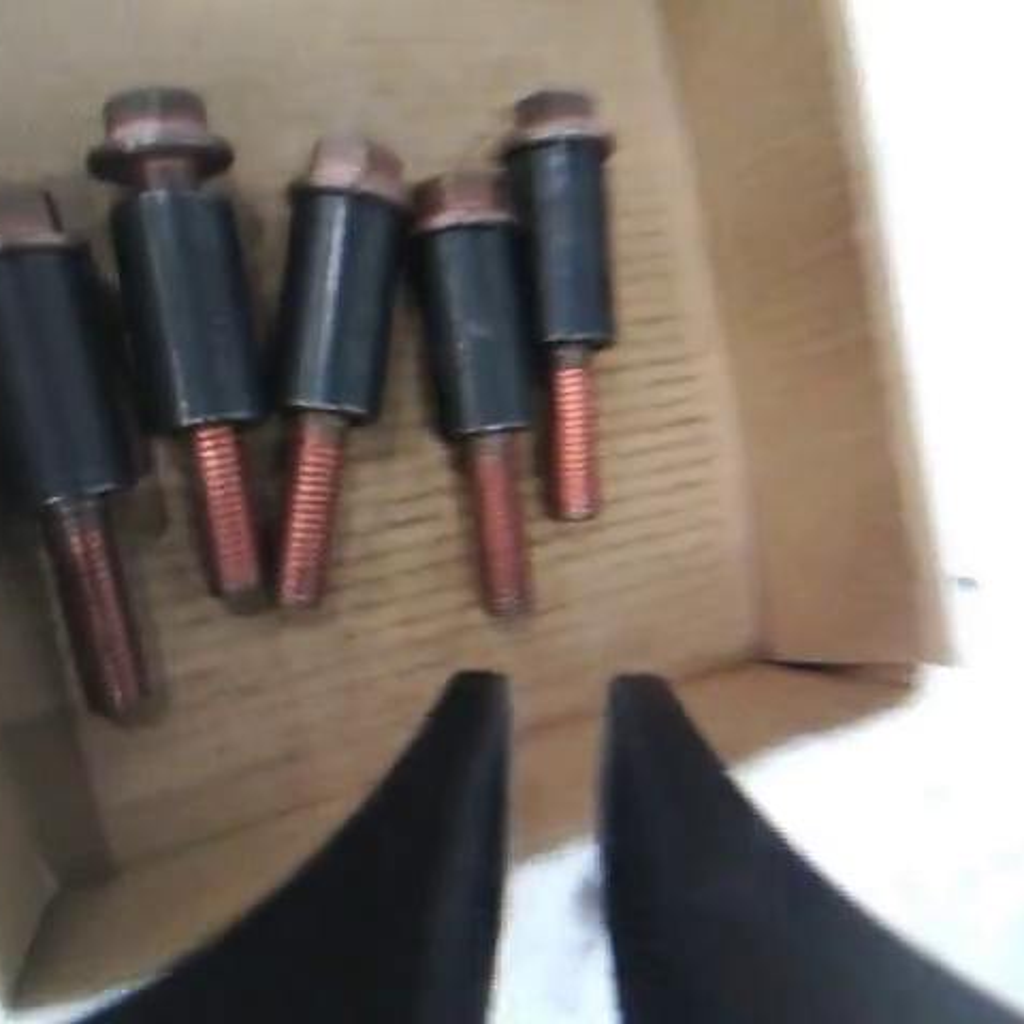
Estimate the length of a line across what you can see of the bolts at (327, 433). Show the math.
Real size: about 8.9 cm
Opposite edges: (312, 605), (354, 135)
Size in the image = sqrt((354 - 312)^2 + (605 - 135)^2) = 472 px
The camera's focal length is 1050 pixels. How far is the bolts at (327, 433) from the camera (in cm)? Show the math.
Distance from the camera = focal length * real size / size in the image = 1050 * 8.9 / 472 = 19.8 cm
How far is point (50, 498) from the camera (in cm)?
17.0
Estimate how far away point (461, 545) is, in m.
0.214
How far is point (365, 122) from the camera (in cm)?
21.0
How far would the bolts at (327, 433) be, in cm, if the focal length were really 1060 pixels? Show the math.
Distance from the camera = focal length * real size / size in the image = 1060 * 8.9 / 472 = 20.0 cm
